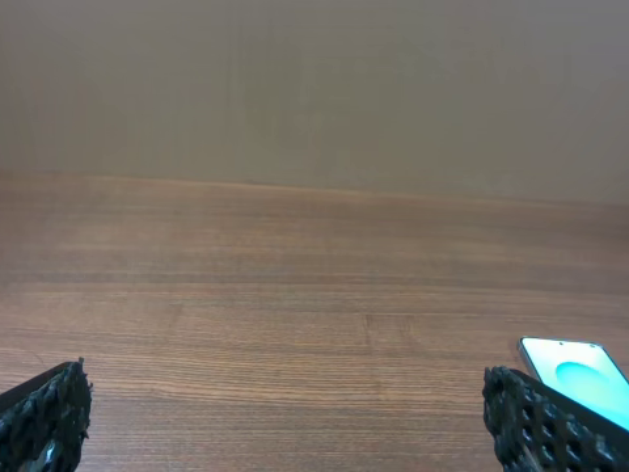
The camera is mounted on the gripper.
What distance lies between the phone and the tips of the gripper?
=> Approximately 34 centimeters
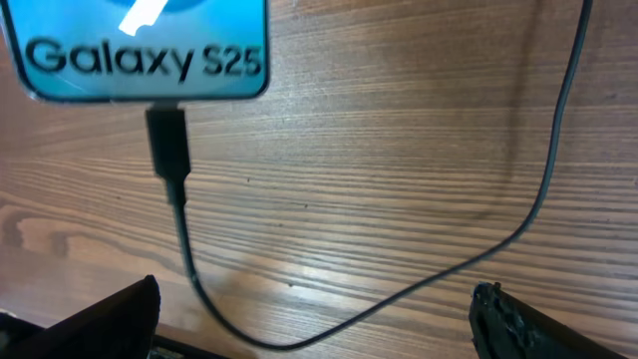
What distance lies between the phone and the tips of the gripper?
=> Approximately 9 centimeters
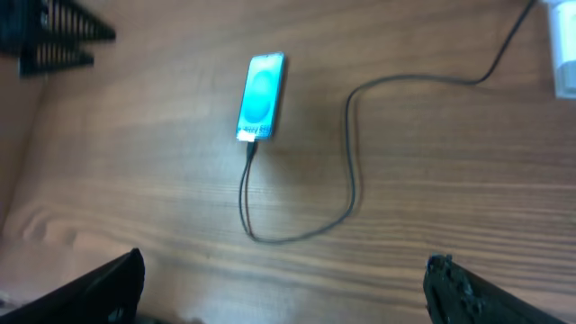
What distance lies between the phone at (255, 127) and the tips of the gripper?
=> Approximately 39 centimeters
